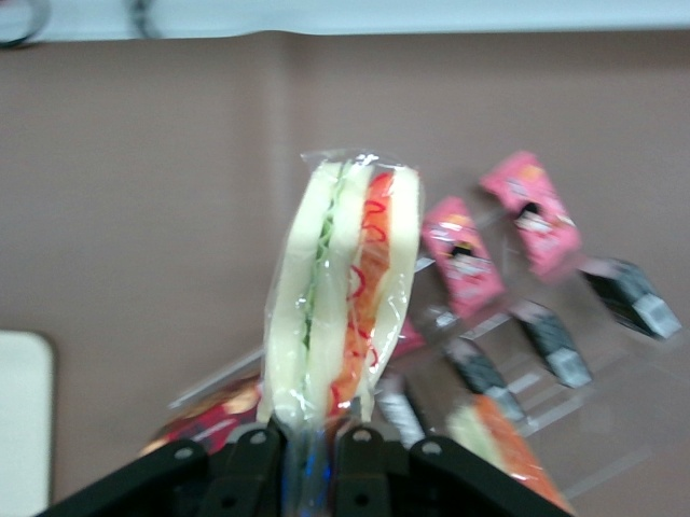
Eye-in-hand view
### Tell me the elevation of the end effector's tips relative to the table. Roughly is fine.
The tips are 37 centimetres up.

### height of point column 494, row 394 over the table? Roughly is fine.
It's 15 centimetres up.

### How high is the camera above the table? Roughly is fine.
It's 52 centimetres up.

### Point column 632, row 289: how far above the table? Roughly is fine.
It's 15 centimetres up.

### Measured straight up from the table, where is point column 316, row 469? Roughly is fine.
It's 41 centimetres up.

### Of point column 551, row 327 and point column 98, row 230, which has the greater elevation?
It's point column 551, row 327.

